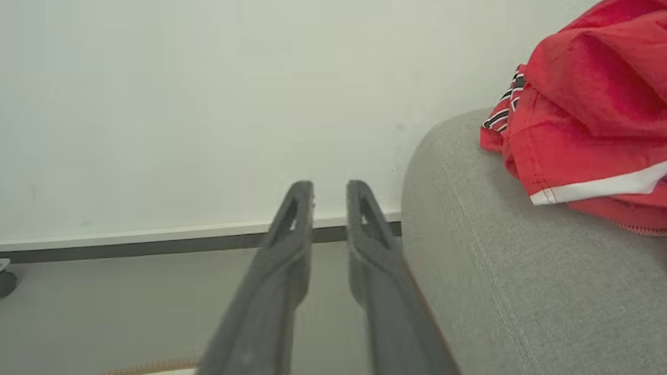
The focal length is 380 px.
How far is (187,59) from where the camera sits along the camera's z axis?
2.033 feet

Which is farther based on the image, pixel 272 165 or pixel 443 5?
pixel 272 165

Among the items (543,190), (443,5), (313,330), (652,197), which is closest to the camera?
(652,197)

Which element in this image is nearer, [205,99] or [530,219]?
[530,219]

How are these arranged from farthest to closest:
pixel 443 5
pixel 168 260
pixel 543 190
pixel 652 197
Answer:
pixel 168 260 > pixel 443 5 > pixel 543 190 > pixel 652 197

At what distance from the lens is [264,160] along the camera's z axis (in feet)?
2.352

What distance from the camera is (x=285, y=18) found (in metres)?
0.580

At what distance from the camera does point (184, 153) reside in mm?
715

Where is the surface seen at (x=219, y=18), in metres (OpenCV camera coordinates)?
(-0.178, -0.264, 0.584)

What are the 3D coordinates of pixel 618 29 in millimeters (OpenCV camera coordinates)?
(191, -106, 238)

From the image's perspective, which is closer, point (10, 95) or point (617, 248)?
point (617, 248)

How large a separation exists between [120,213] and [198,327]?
0.310 metres

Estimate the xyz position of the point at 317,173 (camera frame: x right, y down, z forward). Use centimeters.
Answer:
(-3.1, -2.6, 72.1)

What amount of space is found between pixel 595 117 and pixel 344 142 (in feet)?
1.535

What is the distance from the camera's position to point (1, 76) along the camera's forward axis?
2.126 feet

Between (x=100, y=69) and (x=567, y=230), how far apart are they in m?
0.718

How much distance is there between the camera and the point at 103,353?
2.170 ft

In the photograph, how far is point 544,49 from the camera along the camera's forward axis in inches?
11.52

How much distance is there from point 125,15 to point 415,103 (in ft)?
1.614

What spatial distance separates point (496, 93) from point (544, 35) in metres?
0.111

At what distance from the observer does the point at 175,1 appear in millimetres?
573

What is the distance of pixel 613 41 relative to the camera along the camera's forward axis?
0.237 metres

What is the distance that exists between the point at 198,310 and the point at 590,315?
661 mm
